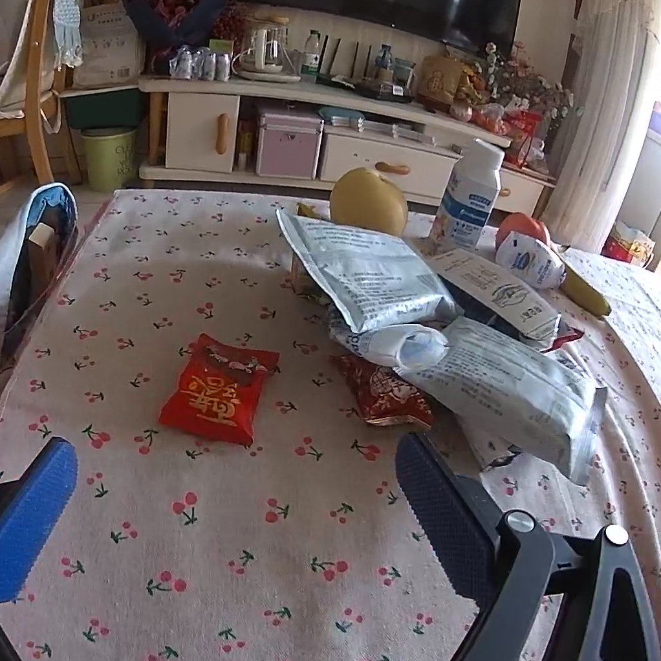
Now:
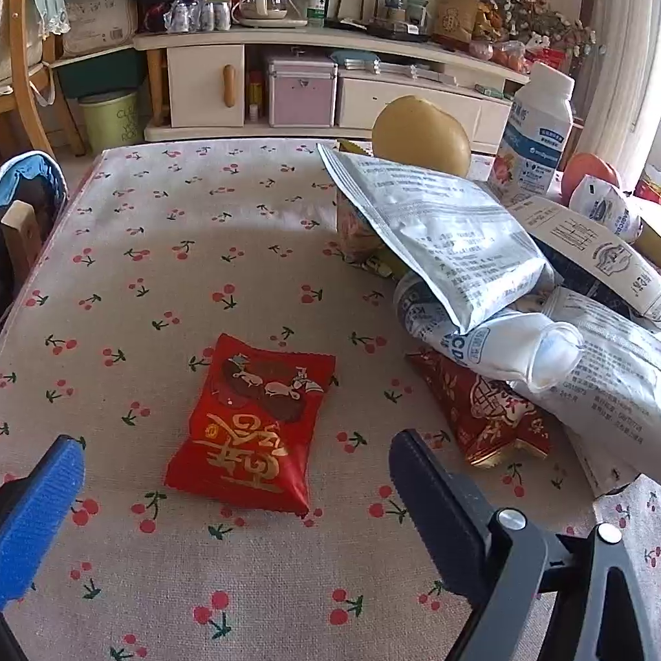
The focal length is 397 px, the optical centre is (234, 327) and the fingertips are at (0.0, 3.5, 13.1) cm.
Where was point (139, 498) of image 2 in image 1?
[139, 432]
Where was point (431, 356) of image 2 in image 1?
[347, 356]
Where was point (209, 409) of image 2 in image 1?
[192, 372]
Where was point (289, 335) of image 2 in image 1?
[249, 339]
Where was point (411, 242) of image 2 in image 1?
[330, 276]
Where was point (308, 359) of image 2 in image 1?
[261, 354]
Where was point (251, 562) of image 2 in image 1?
[213, 475]
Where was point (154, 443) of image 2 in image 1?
[151, 398]
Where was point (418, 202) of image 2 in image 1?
[341, 250]
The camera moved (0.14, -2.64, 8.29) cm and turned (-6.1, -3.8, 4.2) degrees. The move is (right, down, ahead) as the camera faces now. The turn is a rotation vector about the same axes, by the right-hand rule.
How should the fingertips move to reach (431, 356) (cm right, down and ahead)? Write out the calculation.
Same point in image 1: (347, 356)
Lens distortion: too large to triangulate
Depth by eye ≈ 16.5 cm
Right of the camera ≈ 8.9 cm
Down from the camera ≈ 1.3 cm
From the fingertips = (right, down, depth) - fingertips = (8.9, 1.3, 16.5) - (0.0, 3.5, 13.1) = (8.9, -2.2, 3.4) cm
Would closing now pinch that exact spot? no
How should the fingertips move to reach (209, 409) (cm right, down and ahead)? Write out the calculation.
Same point in image 1: (192, 372)
Lens distortion: small
With the camera's turn undone = (192, 372) rotated by (6.1, 3.8, -4.2) degrees = (220, 331)
Parallax in y = 331 - 409 = -78 px
Pixels from centre = 331 - 327 = 4 px
Depth = (focal length * move down - pixels from centre * move ahead) / parallax = (397 * (-2.64) - 4 * 8.29) / (-78) = (-1048.08 - 33.16) / (-78) = -1081.24 / (-78) = 13.9 cm
Right of the camera = (x - centre x) * depth / focal length = (209 - 234) * 13.9 / 397 = -0.9 cm
Down from the camera = (y - centre y) * depth / focal length = (409 - 327) * 13.9 / 397 = 2.9 cm
From the fingertips = (right, down, depth) - fingertips = (-0.9, 2.9, 13.9) - (0.0, 3.5, 13.1) = (-0.9, -0.6, 0.8) cm
Would closing now pinch that exact spot? maybe
